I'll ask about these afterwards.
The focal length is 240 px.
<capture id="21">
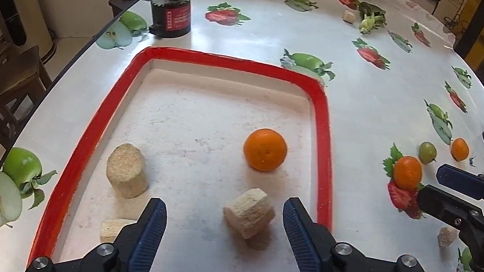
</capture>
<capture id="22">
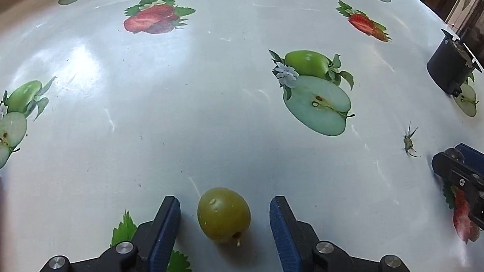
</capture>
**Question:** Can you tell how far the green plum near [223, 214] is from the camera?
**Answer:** About 10.4 cm.

